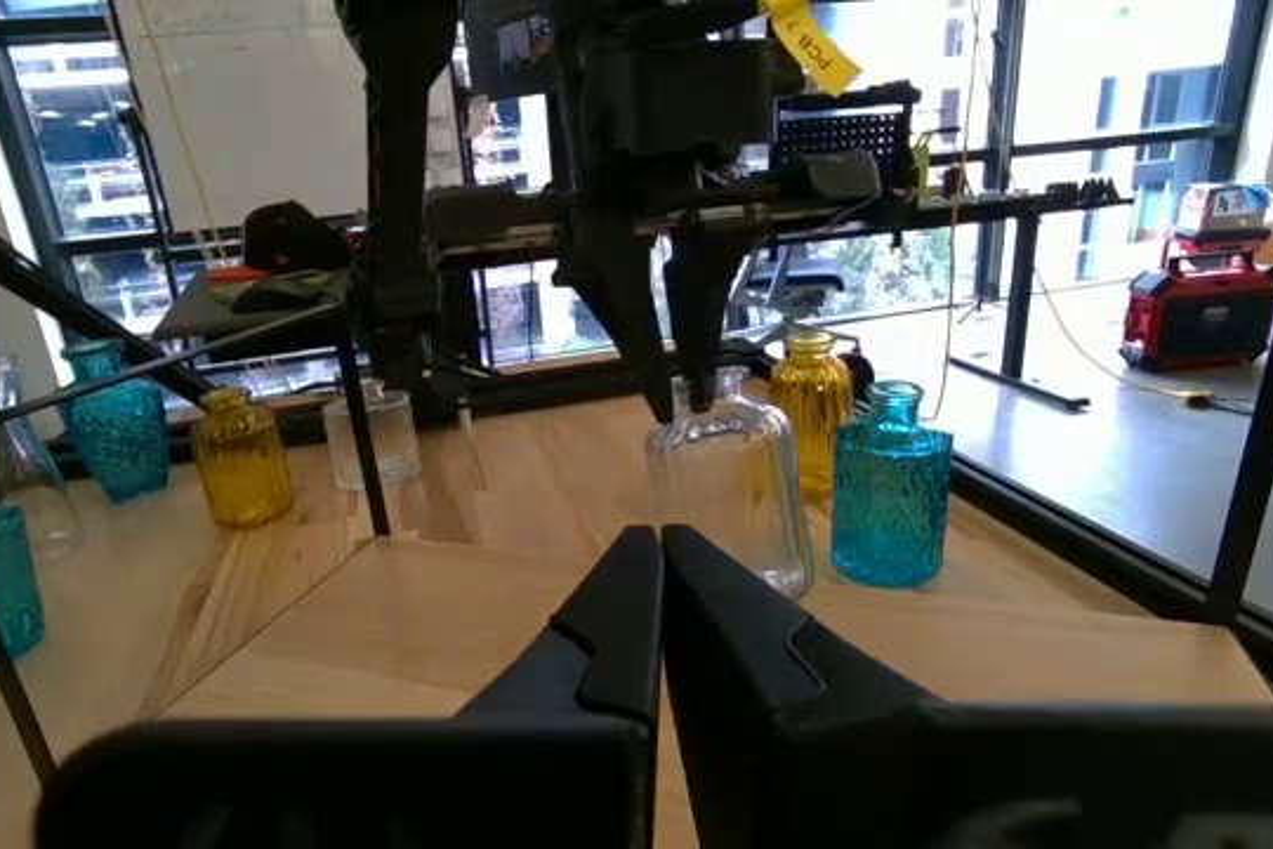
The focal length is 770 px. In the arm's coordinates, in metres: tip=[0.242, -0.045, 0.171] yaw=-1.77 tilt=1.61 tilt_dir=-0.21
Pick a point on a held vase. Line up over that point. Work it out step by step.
Held vase: at (734, 491)
Where the gripper would land: below the image
Gap right in the image ≈ 0.042 m
Gap up in the image ≈ 0.179 m
Image right, in the arm's axes = (cos(yaw), sin(yaw)) = (cos(-1.77), sin(-1.77)) = (-0.198, -0.980)
Image up, in the arm's axes = (-sin(yaw), cos(yaw)) = (0.980, -0.198)
Move = gap right · image right + gap up · image up = 0.042 · (-0.198, -0.980) + 0.179 · (0.980, -0.198) = (0.167, -0.077) m
New position = tip + move = (0.242, -0.045) + (0.167, -0.077) = (0.409, -0.122) m
Distance to move = √(0.167² + (-0.077)²) = 0.184 m
Lined up before the move (within 0.02 m)? 0.184 ≥ 0.02, so no
